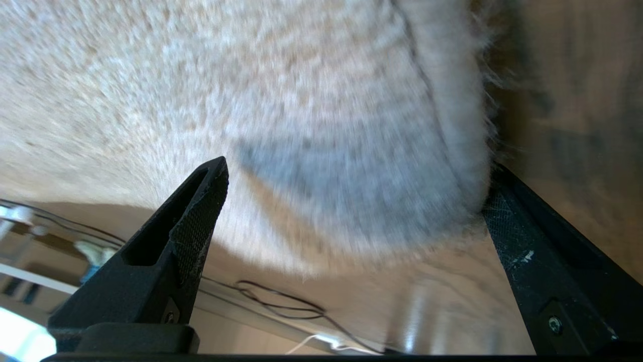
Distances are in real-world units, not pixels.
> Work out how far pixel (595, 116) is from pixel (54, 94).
approximately 241 millimetres
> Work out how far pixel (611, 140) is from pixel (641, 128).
approximately 7 millimetres
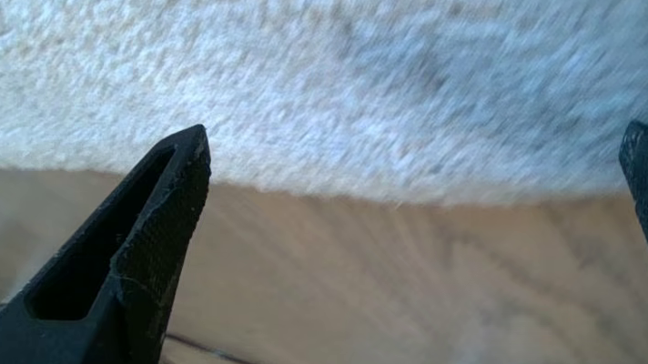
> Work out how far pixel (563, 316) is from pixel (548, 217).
approximately 110 millimetres
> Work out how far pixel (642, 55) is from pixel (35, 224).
approximately 503 millimetres
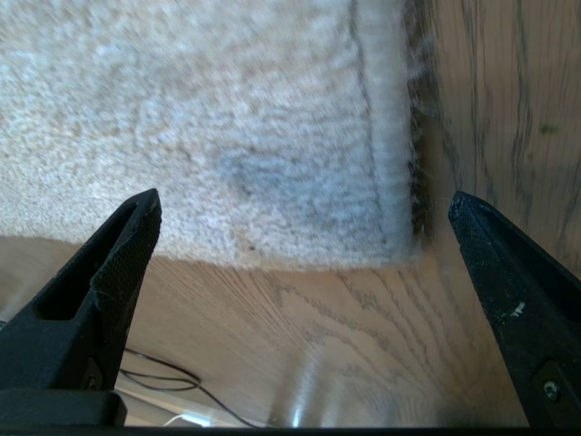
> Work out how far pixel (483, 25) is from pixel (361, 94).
approximately 35 millimetres
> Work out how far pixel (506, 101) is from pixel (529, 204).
approximately 50 millimetres
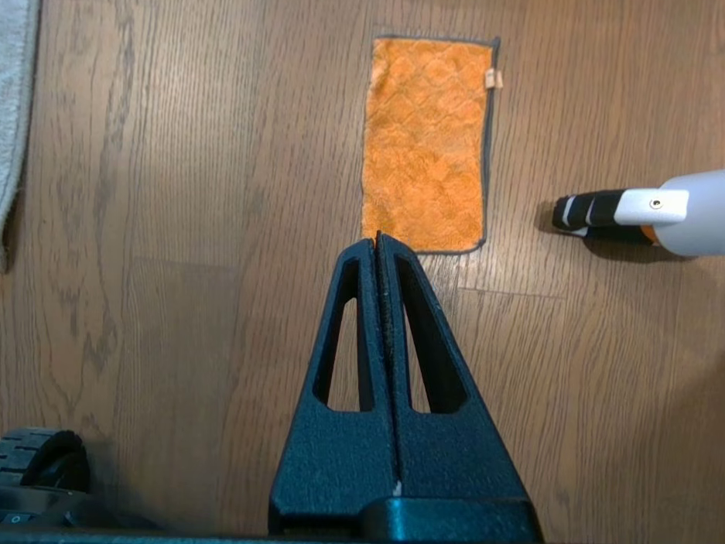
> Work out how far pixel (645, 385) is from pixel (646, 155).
approximately 266 millimetres
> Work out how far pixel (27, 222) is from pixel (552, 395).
approximately 645 millimetres
